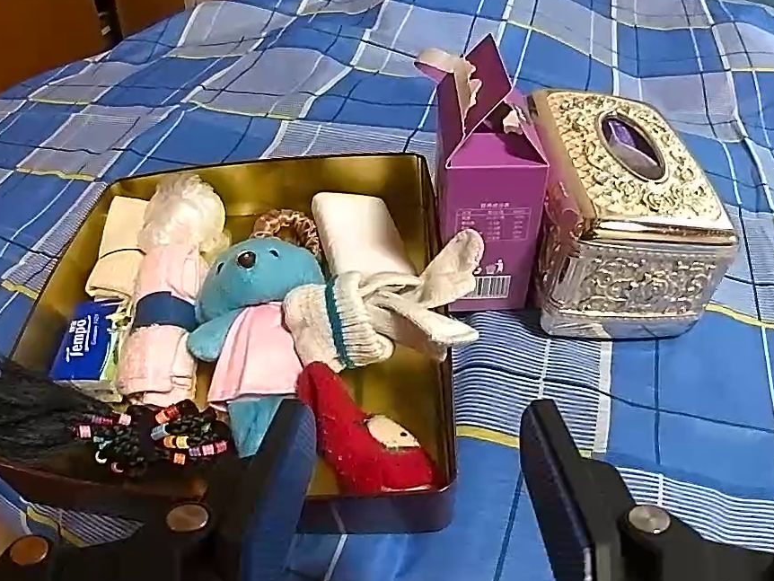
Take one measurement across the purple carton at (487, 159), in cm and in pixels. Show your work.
Actual span ≈ 17.6 cm
Edge pixels: (474, 46), (506, 308)
Apparent span = √((506 − 474)² + (308 − 46)²) = 264 px
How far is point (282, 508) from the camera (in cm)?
8.8
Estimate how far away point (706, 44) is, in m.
0.724
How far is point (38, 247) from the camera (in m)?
0.442
